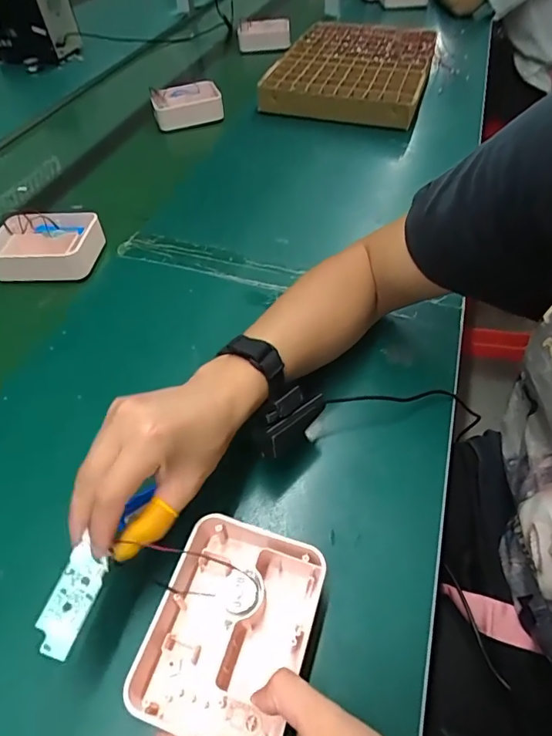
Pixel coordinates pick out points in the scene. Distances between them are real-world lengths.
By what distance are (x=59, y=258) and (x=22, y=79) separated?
2.738 ft

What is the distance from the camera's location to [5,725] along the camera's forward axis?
309 millimetres

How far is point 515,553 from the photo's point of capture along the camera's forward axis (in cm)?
42.5

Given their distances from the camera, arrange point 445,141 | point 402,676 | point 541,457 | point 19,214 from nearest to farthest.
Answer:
point 402,676 → point 541,457 → point 19,214 → point 445,141

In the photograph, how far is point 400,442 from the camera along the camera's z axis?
450mm

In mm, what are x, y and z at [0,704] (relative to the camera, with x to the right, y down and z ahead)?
(-184, 224, 316)

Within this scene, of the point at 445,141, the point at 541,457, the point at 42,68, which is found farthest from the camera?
the point at 42,68

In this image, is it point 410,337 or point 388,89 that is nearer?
point 410,337

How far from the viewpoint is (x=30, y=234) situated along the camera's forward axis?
609 millimetres

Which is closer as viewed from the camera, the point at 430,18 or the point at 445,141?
the point at 445,141

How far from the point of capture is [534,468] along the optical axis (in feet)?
1.24

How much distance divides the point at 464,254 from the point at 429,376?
5.76 inches

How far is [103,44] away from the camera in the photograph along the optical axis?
1.13 meters

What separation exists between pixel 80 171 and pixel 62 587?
0.72m

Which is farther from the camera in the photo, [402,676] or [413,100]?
[413,100]

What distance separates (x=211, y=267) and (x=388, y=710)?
48.3 cm

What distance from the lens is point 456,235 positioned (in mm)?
371

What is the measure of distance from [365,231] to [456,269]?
2.060 feet

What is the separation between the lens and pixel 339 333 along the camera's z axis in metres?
0.45

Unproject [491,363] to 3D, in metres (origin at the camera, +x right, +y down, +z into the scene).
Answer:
(0.583, -0.011, 1.282)

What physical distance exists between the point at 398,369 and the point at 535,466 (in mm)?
157

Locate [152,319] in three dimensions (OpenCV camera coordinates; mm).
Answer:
(-146, -58, 558)

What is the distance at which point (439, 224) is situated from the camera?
38.8cm
